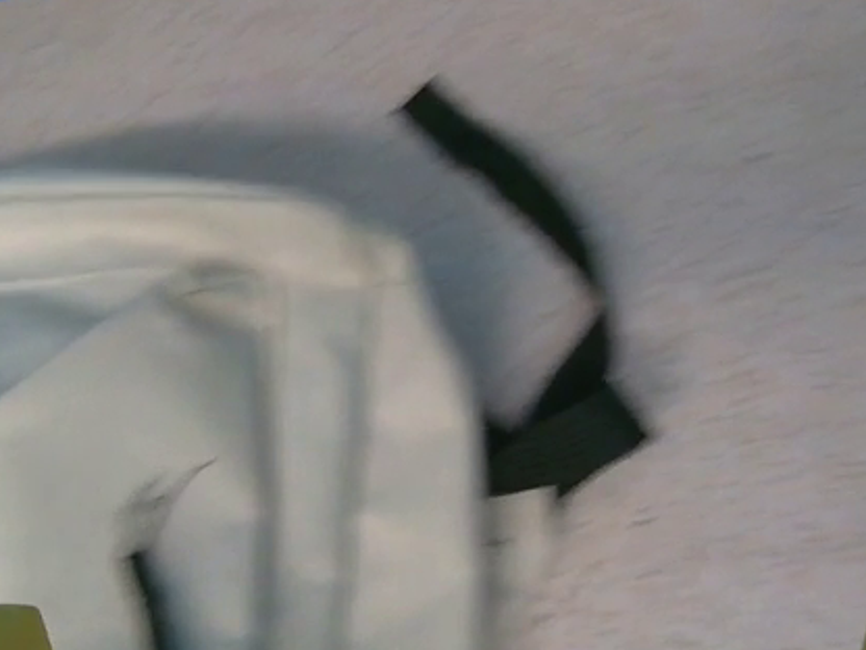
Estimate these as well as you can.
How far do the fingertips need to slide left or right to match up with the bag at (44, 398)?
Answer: My estimate is 13.2 cm left.
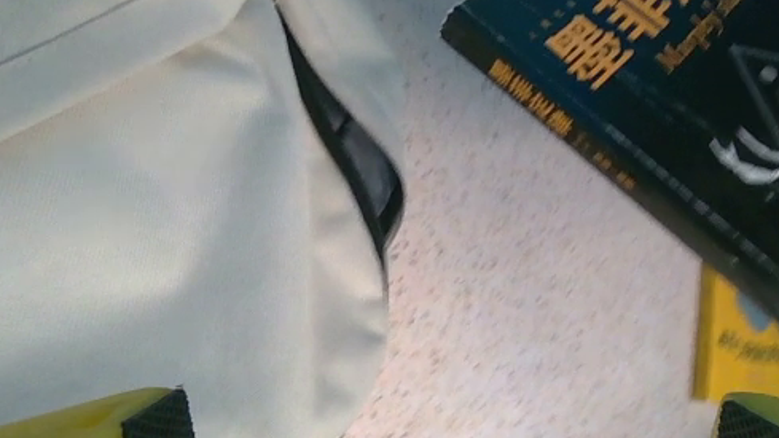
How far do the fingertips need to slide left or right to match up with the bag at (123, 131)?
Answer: My estimate is 10.2 cm left.
